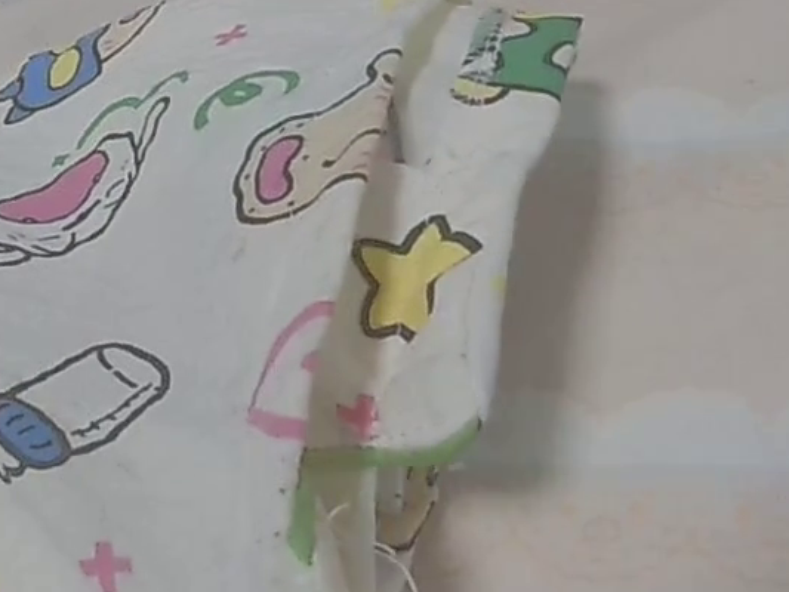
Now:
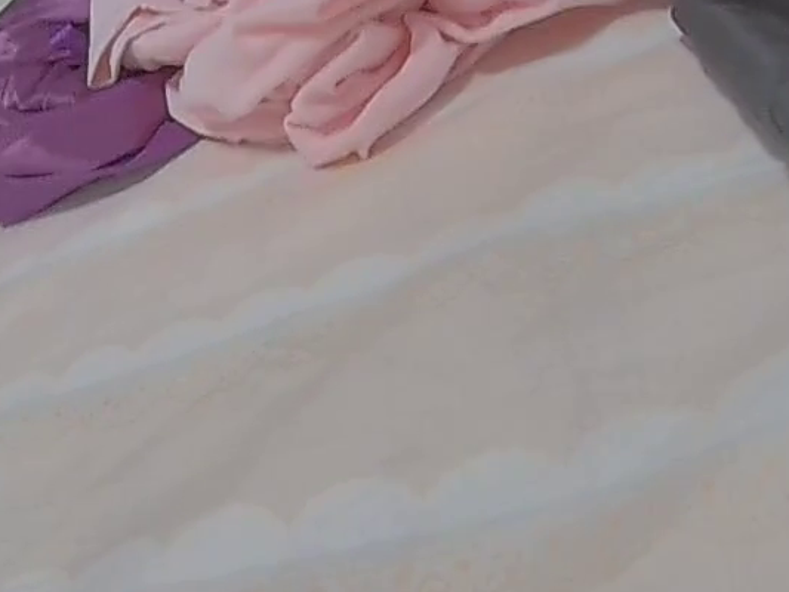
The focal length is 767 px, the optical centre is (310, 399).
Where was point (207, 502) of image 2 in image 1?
out of view
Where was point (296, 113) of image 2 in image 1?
out of view
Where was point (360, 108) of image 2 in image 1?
out of view
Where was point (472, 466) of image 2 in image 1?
out of view
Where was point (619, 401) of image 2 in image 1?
out of view
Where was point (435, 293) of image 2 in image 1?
out of view
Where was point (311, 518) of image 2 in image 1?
out of view
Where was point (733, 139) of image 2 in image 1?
out of view
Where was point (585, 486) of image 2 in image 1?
out of view
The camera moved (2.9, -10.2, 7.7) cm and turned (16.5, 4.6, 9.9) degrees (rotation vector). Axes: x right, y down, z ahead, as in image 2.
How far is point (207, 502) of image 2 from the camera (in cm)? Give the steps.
Match in image 1: out of view, so can't triangulate
Depth by eye ≈ 17.4 cm
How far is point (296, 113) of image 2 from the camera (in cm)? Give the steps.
Match in image 1: out of view, so can't triangulate
Depth by eye ≈ 24.2 cm
